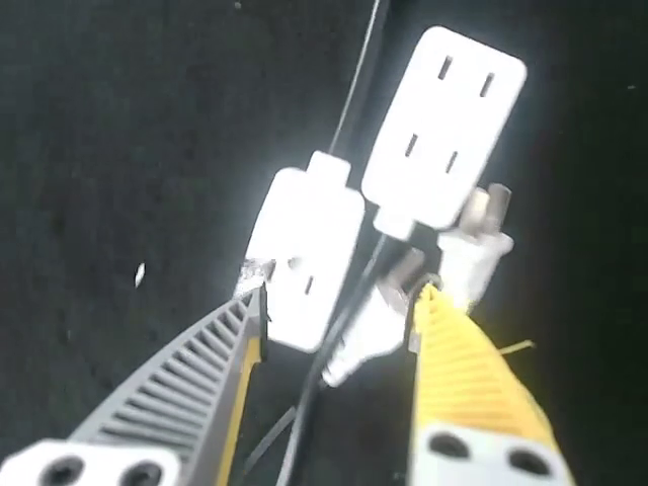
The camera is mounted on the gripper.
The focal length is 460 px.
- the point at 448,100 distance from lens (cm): 10.9
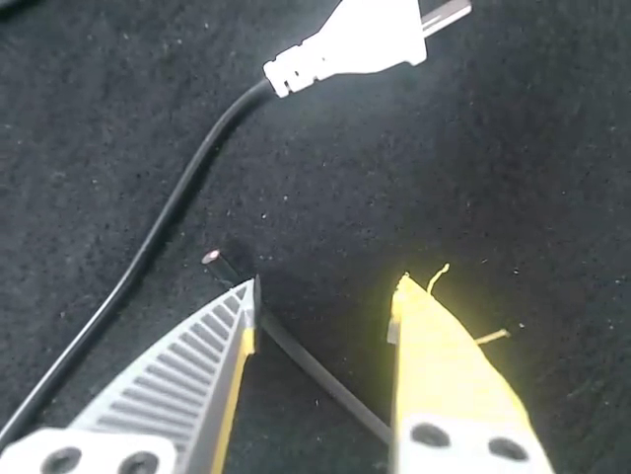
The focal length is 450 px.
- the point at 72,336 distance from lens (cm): 11.6
